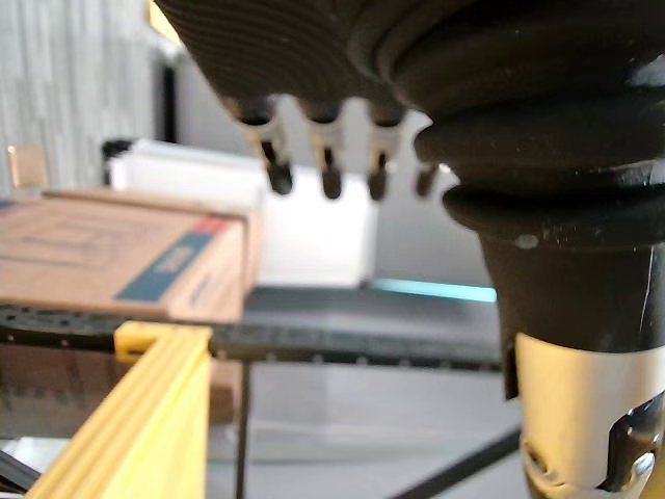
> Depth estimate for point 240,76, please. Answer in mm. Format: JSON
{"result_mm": 77}
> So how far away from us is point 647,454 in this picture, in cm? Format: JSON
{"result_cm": 10.4}
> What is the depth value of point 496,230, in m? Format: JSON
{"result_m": 0.067}
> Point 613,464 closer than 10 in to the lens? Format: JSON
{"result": true}
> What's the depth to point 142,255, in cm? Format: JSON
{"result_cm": 61.7}
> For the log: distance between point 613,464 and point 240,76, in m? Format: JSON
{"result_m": 0.162}
